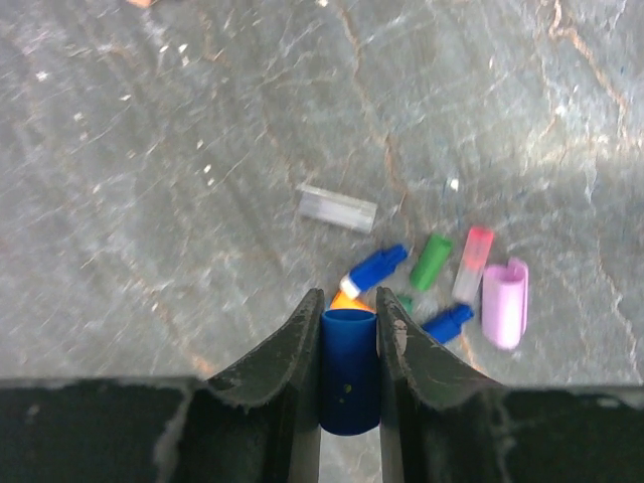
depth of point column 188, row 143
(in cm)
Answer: 24.0
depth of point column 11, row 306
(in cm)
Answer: 31.3
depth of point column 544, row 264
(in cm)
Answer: 22.0
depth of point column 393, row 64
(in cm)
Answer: 20.2
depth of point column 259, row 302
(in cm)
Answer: 26.8
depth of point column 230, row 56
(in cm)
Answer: 21.8
